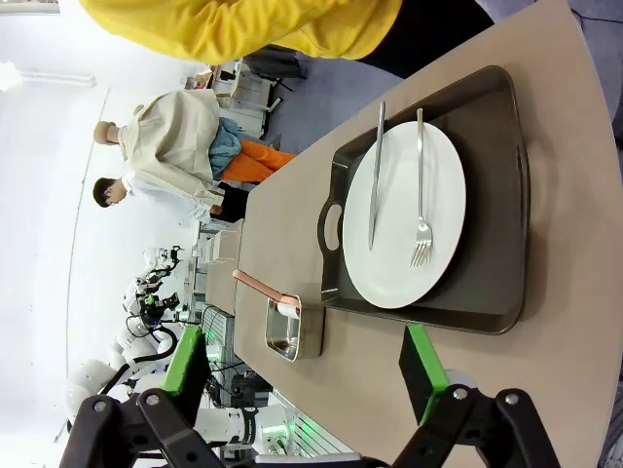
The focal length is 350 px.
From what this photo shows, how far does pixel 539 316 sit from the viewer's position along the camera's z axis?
28.6cm

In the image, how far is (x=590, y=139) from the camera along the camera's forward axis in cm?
25.1

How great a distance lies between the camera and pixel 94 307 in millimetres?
4005

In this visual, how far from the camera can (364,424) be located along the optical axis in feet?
1.625

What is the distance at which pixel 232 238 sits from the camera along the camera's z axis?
2151mm

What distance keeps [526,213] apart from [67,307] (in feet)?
16.450

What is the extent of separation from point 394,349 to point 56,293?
4837mm

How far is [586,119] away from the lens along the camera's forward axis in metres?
0.254

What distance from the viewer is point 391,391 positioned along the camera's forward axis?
458 millimetres

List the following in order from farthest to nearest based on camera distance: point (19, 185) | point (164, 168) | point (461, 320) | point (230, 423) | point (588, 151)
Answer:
point (19, 185)
point (164, 168)
point (230, 423)
point (461, 320)
point (588, 151)

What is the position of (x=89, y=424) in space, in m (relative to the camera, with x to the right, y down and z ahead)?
(-0.062, 0.051, 0.075)

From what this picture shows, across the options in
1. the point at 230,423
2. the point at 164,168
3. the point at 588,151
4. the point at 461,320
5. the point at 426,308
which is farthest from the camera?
the point at 164,168

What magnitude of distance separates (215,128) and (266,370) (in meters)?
1.513

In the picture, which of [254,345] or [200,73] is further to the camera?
[200,73]

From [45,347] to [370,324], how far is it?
4999 millimetres

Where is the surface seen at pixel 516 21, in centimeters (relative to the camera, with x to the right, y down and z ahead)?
(25.3, -27.1, 32.8)

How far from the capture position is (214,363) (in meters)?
2.095

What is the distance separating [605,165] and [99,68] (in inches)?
216.59

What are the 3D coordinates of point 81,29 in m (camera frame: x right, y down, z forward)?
(-3.068, -2.787, 3.350)

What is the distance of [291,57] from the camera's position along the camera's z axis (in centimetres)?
319.6

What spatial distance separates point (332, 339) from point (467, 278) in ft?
1.025

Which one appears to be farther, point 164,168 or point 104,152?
point 104,152

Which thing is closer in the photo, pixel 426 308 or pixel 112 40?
pixel 426 308
